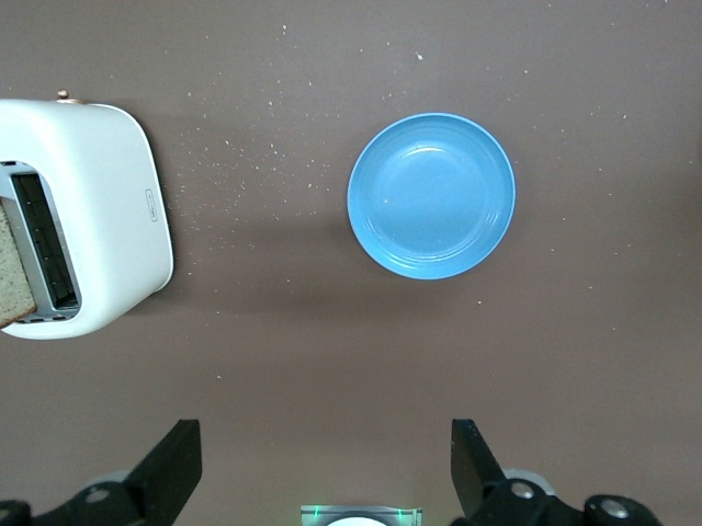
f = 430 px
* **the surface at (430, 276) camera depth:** 53 cm
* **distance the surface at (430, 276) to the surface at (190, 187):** 32 cm
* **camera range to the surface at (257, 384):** 61 cm
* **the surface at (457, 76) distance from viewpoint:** 48 cm
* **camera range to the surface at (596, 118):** 49 cm
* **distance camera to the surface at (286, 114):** 50 cm
